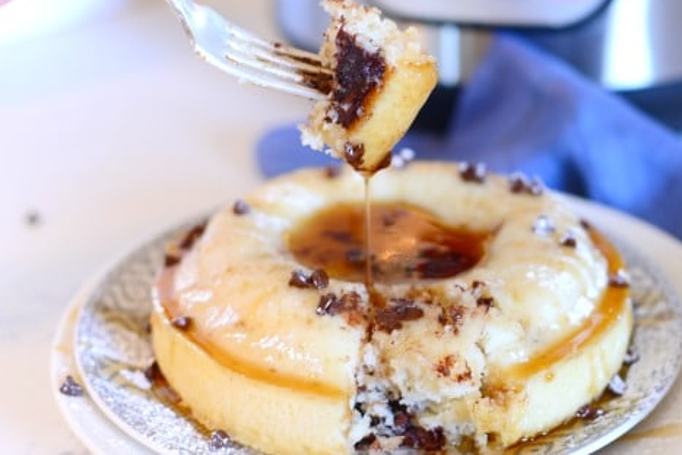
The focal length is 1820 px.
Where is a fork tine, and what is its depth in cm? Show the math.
Position in the image: (278, 65)
Endpoints: (227, 43), (329, 87)
Size in the image = sqrt((329 - 227)**2 + (87 - 43)**2) = 111 px
Physical size ~ 4.1 cm
Distance from the camera = focal length * physical size / size in the image = 1820 * 4.1 / 111 = 67.2 cm
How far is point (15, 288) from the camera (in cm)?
74.5
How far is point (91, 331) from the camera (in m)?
0.675
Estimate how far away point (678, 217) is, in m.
0.791
